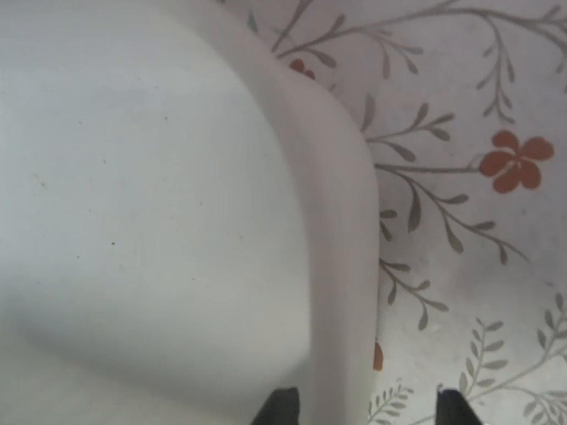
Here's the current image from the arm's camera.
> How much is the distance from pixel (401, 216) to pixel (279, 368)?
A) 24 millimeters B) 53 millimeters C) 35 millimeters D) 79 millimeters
D
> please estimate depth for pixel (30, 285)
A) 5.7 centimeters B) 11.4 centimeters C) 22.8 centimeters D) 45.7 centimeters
C
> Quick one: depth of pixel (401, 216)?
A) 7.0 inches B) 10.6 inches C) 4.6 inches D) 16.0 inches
C
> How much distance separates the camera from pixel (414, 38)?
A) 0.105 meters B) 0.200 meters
A
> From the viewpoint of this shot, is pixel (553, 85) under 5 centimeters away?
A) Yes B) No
B
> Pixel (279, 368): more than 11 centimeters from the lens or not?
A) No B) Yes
B
